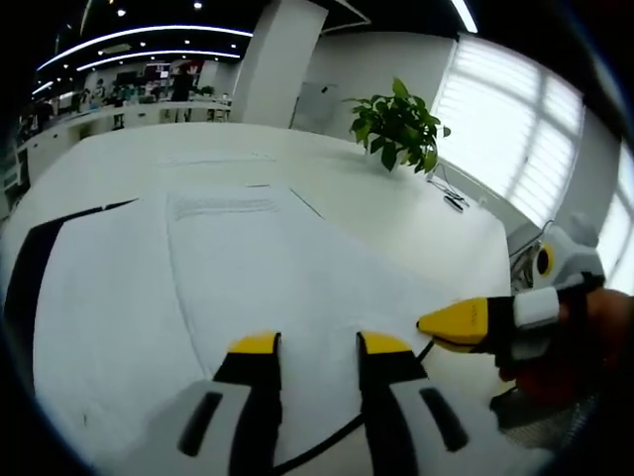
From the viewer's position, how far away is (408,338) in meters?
0.142

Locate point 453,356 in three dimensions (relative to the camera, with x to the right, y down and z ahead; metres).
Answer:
(0.134, 0.119, 0.151)

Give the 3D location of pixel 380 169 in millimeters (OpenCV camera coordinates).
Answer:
(232, -257, 730)

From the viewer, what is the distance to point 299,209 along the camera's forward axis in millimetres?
280

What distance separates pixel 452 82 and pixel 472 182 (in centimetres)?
120.8

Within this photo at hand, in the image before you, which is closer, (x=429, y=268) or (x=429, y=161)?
(x=429, y=268)

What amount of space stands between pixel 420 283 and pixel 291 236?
0.546 ft

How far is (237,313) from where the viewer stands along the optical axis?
13.1 cm

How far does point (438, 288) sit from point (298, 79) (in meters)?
3.057

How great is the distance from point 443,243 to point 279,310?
0.357m

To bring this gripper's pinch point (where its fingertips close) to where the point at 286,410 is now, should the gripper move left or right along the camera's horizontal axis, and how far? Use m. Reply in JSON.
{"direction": "left", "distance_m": 0.022}

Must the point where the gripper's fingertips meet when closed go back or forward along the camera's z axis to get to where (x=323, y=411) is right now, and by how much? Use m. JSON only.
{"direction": "back", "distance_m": 0.025}

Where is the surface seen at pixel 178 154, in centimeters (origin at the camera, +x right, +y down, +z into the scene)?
(-31.3, -18.6, 36.2)

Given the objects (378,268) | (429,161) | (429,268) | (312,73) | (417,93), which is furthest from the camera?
(312,73)

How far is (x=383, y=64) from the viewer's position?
6.650 feet

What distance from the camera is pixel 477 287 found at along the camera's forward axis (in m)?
0.270

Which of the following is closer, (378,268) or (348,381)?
(348,381)

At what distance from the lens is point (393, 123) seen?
60.6cm

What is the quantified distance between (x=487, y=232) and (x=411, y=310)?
28.93 inches

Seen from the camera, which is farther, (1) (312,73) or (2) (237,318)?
(1) (312,73)

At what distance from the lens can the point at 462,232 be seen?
1.557 ft

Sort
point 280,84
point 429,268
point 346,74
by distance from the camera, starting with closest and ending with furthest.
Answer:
point 429,268
point 280,84
point 346,74

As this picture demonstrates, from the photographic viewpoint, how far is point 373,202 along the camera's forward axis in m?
0.416

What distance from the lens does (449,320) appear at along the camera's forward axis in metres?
0.104

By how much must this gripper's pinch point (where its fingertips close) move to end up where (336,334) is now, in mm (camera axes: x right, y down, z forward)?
(9, 11, 23)

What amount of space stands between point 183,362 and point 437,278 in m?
0.299

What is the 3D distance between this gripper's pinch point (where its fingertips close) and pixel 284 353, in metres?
0.030
